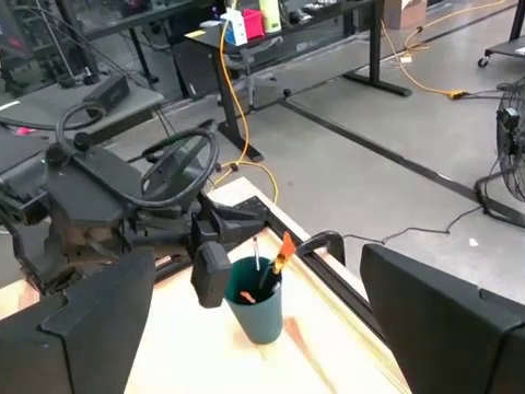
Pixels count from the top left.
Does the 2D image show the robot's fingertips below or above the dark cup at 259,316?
Above.

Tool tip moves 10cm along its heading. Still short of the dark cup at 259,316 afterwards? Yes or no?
Yes.

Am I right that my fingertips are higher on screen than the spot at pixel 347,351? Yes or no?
Yes.

